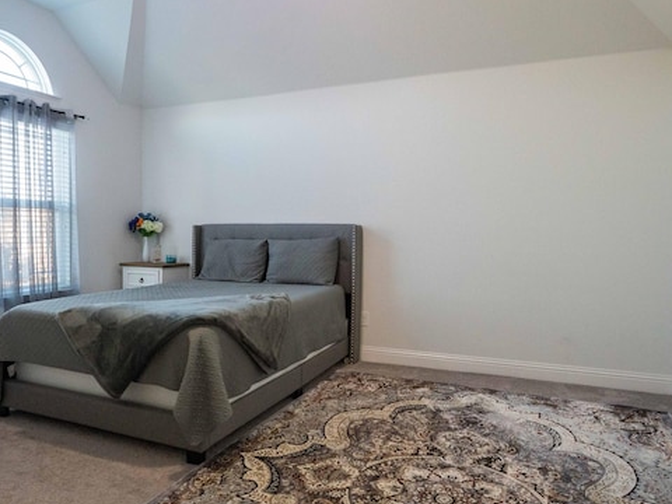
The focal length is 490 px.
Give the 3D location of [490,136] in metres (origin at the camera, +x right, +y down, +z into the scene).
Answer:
(1.16, -0.87, 3.65)

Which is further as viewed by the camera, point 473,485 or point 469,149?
point 469,149

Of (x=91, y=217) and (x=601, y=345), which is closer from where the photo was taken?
(x=601, y=345)

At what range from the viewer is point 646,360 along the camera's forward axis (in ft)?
10.9

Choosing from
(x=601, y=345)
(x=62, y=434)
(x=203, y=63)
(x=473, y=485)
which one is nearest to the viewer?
(x=473, y=485)

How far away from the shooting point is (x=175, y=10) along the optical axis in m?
3.77

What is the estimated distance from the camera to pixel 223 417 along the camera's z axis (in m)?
2.16

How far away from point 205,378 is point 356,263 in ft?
6.56

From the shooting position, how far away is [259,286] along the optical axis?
378 cm

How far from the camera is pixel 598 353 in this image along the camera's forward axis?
11.3ft

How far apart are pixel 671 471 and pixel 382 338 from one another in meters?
2.15

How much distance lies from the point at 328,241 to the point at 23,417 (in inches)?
92.1

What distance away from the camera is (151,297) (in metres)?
3.16

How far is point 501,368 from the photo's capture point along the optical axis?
3.69 meters

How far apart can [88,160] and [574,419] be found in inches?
167

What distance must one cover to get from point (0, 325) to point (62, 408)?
2.04ft

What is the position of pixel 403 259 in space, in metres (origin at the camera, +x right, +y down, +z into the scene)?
(0.55, 0.06, 3.94)

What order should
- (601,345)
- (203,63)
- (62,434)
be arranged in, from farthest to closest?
(203,63) → (601,345) → (62,434)

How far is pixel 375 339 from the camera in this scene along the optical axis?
13.3 feet

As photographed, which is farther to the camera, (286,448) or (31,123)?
(31,123)

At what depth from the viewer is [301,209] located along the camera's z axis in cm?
424

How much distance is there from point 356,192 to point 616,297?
204cm

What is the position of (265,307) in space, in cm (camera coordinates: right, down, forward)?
(-39, 31, 270)
